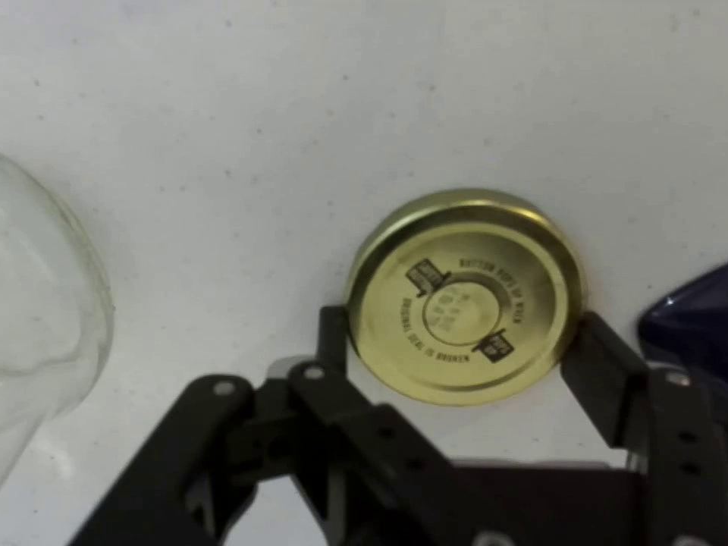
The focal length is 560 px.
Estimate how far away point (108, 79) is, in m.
0.134
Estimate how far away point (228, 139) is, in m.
0.141
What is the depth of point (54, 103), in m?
0.138
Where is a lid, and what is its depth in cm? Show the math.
Pixel: (463, 303)
Opposite edges: (347, 298), (582, 298)
Span in the image = 582 - 347 = 235 px
Actual span ≈ 6.4 cm
Distance from the camera = focal length × actual span / span in the image = 560 × 6.4 / 235 = 15.3 cm
